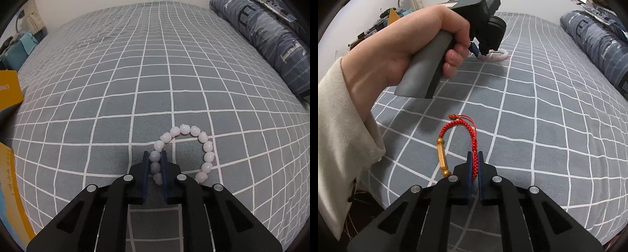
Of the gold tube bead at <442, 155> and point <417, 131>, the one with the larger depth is point <417, 131>.
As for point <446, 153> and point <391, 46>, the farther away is point <446, 153>.
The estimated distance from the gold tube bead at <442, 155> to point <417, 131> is 5cm.
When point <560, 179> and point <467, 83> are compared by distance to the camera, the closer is point <560, 179>.
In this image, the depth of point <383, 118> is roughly 16cm.
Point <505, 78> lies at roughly 19cm from the camera.
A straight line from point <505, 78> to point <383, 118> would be 22cm long.
